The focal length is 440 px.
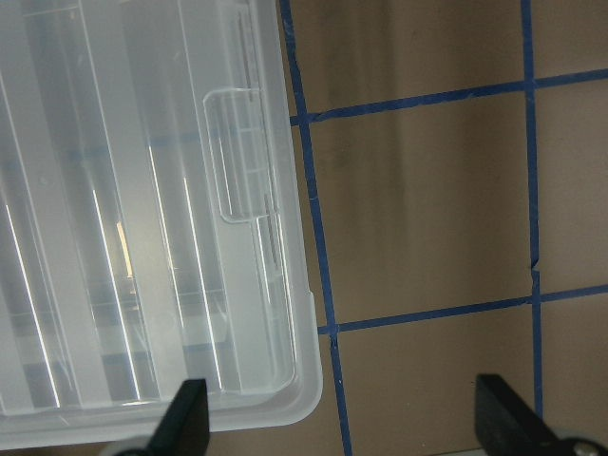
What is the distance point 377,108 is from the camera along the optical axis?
1.508ft

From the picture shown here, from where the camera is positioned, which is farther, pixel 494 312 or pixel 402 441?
pixel 402 441

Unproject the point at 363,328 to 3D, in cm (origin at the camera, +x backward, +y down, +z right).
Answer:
(-51.5, 11.7, 6.7)

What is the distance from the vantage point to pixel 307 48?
444 mm

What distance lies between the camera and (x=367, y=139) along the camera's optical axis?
46.6 centimetres

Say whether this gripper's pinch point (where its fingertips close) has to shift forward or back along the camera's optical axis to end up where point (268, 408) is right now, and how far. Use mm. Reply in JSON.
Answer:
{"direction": "forward", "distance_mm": 169}

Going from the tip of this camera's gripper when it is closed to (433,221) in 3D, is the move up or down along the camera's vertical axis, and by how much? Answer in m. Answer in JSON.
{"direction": "up", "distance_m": 0.064}

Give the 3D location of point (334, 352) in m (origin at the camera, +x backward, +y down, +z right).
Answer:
(-0.521, 0.147, 0.034)

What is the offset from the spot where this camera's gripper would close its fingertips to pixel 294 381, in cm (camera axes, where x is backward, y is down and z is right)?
(-17.4, 5.8, -2.0)

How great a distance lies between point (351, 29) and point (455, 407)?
1.481 ft

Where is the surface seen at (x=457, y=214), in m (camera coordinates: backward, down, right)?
(-0.487, -0.015, 0.167)

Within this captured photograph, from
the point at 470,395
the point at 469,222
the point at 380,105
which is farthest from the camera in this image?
the point at 470,395

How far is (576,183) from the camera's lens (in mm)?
481

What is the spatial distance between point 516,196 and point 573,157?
7.2 cm

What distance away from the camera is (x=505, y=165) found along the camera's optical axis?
476 millimetres

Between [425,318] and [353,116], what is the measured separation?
0.803ft

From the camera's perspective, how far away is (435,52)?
0.448m

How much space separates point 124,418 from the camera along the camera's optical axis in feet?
1.172

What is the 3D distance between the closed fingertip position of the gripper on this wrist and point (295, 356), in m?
0.177

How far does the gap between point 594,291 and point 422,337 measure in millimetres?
205

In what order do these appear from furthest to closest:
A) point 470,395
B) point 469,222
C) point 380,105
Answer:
1. point 470,395
2. point 469,222
3. point 380,105

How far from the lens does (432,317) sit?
0.514 meters

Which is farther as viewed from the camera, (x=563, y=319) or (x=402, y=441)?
(x=402, y=441)

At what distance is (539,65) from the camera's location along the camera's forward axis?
45.3cm

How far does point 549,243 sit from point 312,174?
0.914 ft

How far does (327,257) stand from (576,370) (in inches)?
13.27
